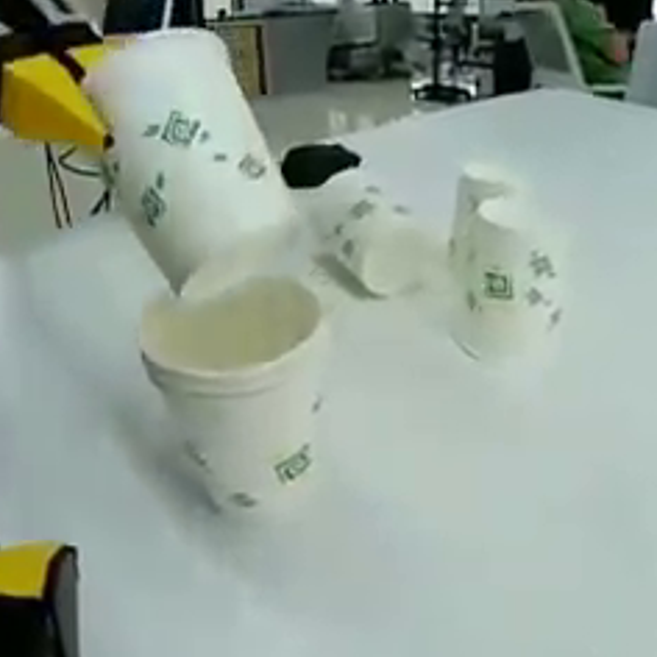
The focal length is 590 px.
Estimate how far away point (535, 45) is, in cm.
220.4
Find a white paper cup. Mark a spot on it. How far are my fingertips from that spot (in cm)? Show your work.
Where the fingertips would meet: pixel (422, 514), depth: about 12.8 cm
White paper cup: pixel (249, 438), depth: about 21.4 cm
Ahead = object depth - fingertip depth = 21.4 - 12.8 = 8.6 cm
Right of the fingertips: about -5.9 cm
Down from the fingertips: about 0.7 cm
Distance = sqrt(ahead^2 + right^2 + down^2) = sqrt(8.6^2 + (-5.9)^2 + 0.7^2) = 10.5 cm
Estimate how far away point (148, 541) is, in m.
0.229
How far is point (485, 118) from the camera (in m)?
0.928
